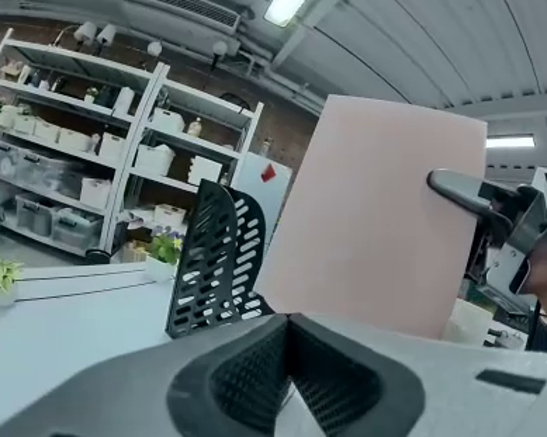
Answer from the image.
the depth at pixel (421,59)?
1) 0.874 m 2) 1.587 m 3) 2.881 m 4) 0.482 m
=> 2
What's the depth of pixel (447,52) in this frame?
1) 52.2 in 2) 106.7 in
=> 1
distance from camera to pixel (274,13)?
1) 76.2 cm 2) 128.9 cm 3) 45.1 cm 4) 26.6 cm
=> 2
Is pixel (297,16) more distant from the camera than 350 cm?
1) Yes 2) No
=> 2
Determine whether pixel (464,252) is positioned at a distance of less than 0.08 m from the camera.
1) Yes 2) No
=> 2
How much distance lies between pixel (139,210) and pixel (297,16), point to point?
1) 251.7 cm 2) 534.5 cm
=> 1
